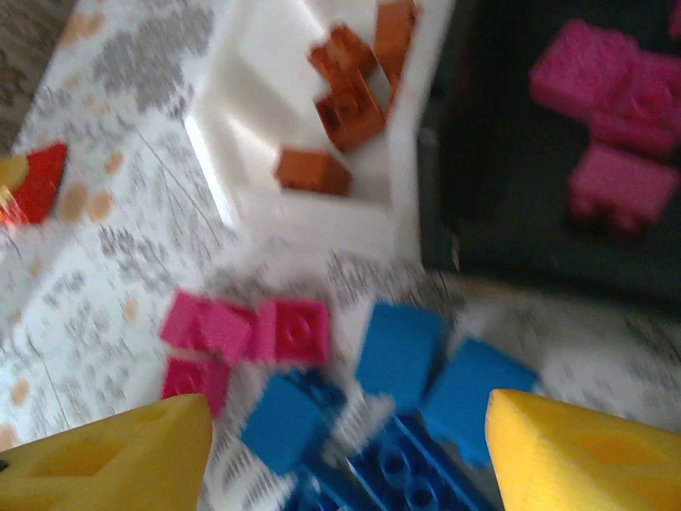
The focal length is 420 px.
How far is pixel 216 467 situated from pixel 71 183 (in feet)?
0.95

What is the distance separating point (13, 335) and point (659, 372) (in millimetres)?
458

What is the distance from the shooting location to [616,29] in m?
0.20

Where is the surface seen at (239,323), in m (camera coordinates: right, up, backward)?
(-0.055, -0.036, -0.219)

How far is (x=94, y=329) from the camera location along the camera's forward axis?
31.5 centimetres

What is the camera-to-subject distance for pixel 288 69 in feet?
0.83

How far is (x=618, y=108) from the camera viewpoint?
17.3cm

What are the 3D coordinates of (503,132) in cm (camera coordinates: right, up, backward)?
(8.2, 6.2, -21.1)

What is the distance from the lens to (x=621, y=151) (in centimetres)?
18.1

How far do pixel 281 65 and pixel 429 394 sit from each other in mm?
200

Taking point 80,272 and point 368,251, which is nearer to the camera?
point 368,251

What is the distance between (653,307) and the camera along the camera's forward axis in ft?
0.47

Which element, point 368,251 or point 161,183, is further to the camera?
point 161,183

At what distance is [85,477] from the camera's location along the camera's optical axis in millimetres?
59

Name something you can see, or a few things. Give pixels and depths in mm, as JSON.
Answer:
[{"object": "black tray", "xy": [501, 171], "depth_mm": 207}]

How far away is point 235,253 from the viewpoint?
0.27 metres

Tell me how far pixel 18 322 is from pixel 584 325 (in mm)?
430
